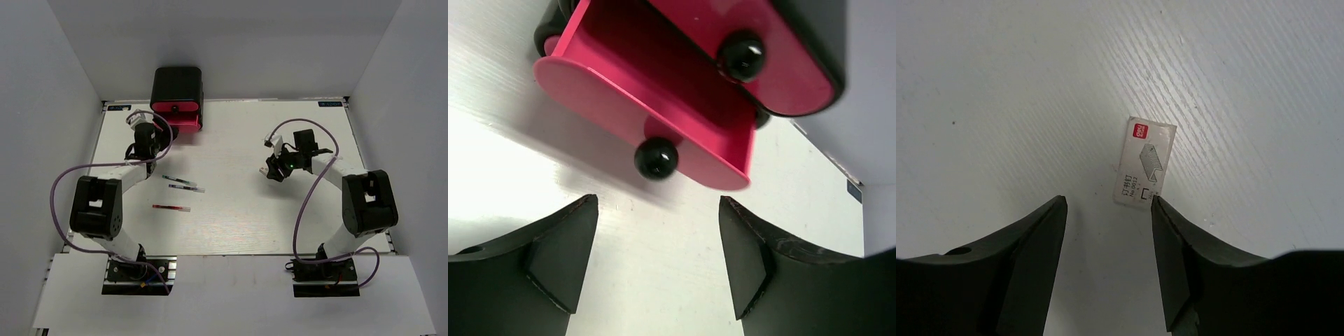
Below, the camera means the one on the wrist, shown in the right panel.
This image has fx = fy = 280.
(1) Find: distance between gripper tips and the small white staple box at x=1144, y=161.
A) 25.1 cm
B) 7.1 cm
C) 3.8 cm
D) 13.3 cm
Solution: C)
